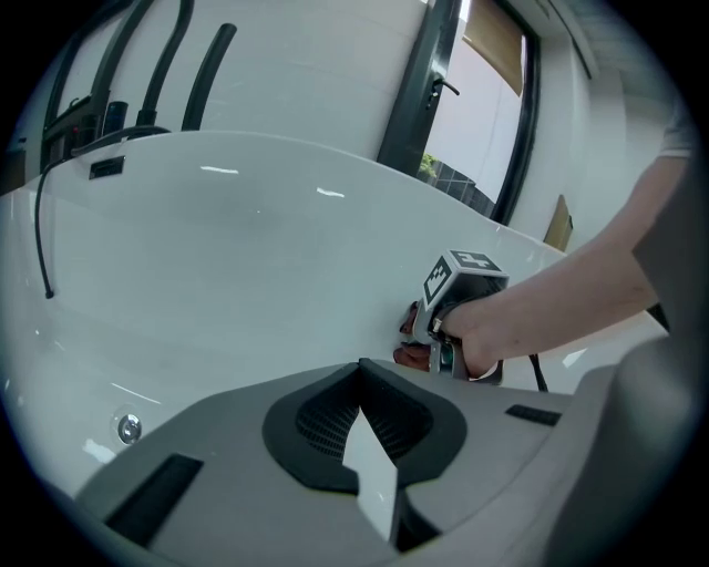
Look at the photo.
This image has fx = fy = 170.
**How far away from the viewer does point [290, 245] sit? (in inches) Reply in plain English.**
The z-distance from the camera to point [290, 245] is 8 inches.

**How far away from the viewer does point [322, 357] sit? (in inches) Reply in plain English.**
From where the picture was taken, point [322, 357] is about 11 inches away.

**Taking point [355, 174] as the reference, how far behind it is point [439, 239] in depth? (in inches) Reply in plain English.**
Point [439, 239] sits deeper in the scene than point [355, 174], by 3 inches.

